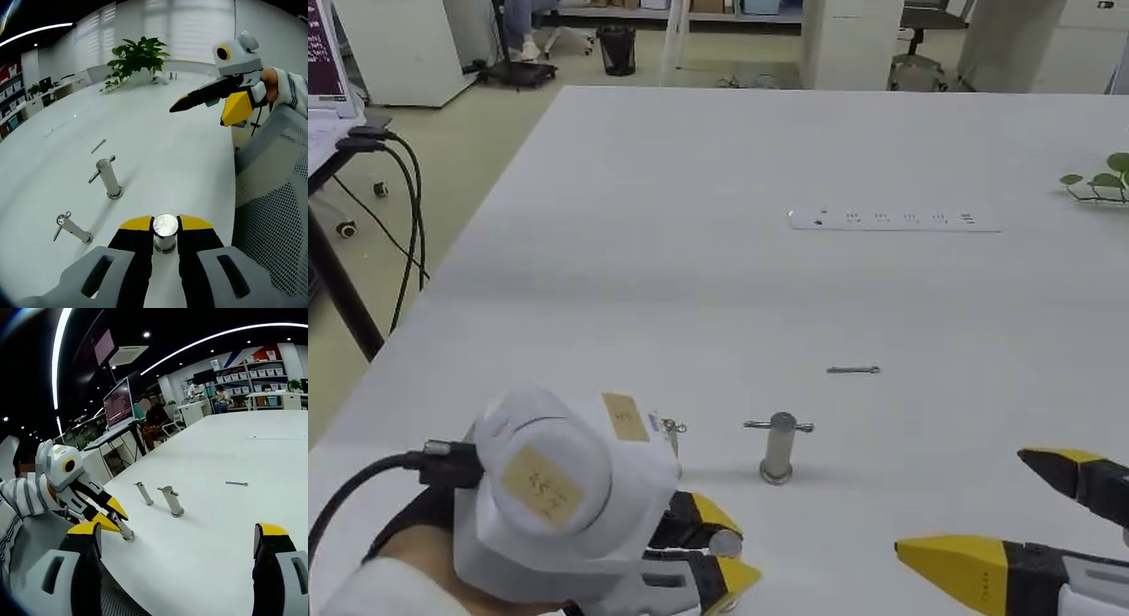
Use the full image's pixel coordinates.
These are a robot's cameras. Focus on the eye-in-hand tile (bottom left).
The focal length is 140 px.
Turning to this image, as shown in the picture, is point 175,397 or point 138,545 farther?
point 175,397

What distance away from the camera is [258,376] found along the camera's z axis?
3.090 metres

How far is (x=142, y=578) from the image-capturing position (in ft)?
0.495

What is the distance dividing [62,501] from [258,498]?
356mm

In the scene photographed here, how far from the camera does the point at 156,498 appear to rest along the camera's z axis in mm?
330

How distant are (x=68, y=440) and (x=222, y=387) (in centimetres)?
644.6

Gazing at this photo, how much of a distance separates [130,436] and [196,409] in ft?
7.225

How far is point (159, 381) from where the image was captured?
5.642 m

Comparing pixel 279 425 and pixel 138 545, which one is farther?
pixel 279 425

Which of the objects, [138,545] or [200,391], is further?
[200,391]

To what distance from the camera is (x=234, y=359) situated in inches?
140.95

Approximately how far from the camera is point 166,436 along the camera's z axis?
92.59 inches

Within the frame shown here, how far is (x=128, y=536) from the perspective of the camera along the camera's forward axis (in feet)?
0.775

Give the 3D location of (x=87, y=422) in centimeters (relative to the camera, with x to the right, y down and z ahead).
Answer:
(-275.0, -161.5, 500.1)

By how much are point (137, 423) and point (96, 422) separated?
5.237 m

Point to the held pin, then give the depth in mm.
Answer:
[125, 529], 231 mm

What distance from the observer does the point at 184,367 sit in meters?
4.935

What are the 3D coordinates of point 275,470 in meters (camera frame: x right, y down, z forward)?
(0.280, 0.019, 0.223)
